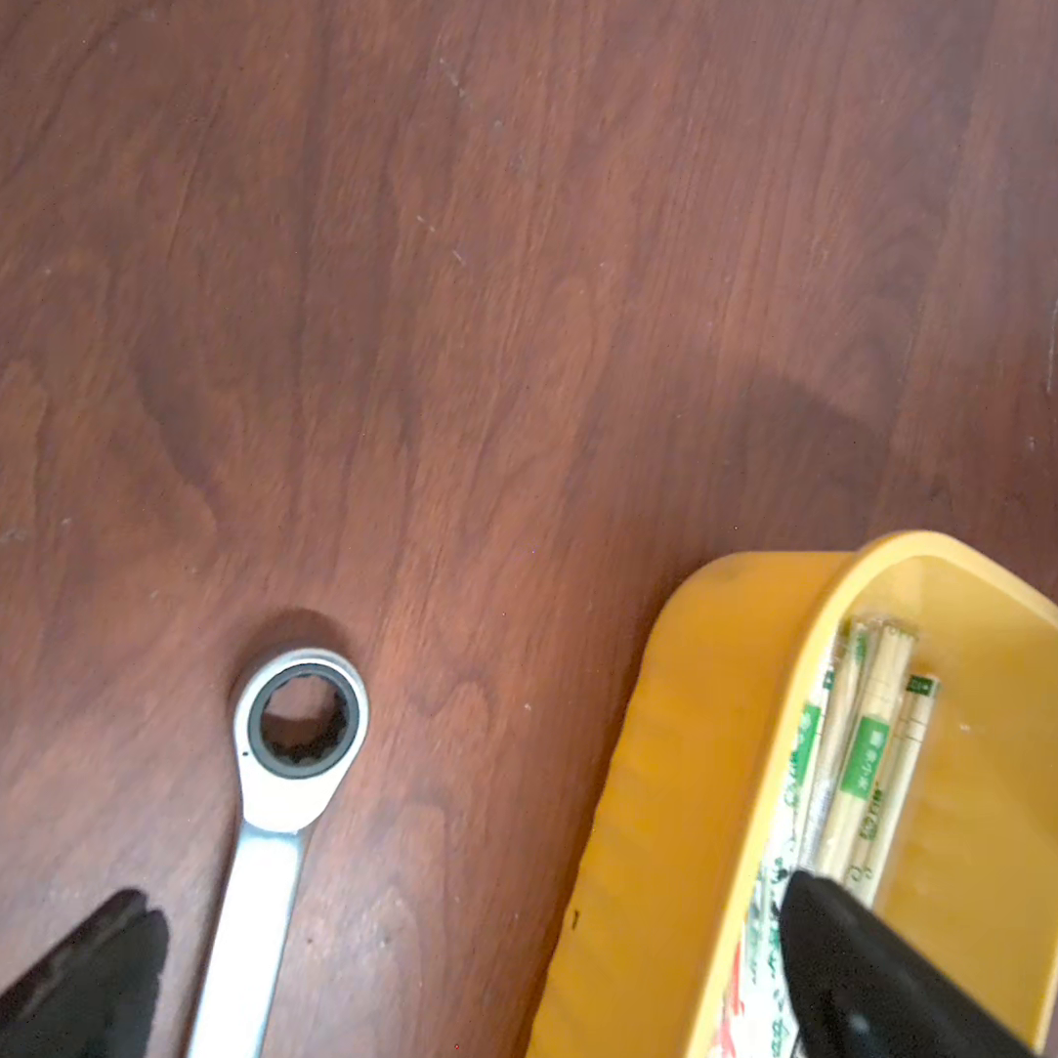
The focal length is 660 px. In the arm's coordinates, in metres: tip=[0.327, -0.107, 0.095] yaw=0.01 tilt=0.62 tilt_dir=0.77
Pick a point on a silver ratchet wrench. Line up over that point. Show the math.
Silver ratchet wrench: pixel (277, 771)
Going straight down, the gripper lands at: (350, 730)
Gap right in the picture ≈ -0.017 m
Gap up in the picture ≈ -0.006 m
Picture right, in the arm's axes = (cos(yaw), sin(yaw)) = (cos(0.01), sin(0.01)) = (1.000, 0.010)
Picture up, in the arm's axes = (-sin(yaw), cos(yaw)) = (-0.010, 1.000)
Move = gap right · picture right + gap up · picture up = -0.017 · (1.000, 0.010) + (-0.006) · (-0.010, 1.000) = (-0.017, -0.006) m
New position = tip + move = (0.327, -0.107) + (-0.017, -0.006) = (0.310, -0.113) m
Length of the move = √((-0.017)² + (-0.006)²) = 0.018 m
Already lined up (within 0.02 m)? 0.018 < 0.02, so yes
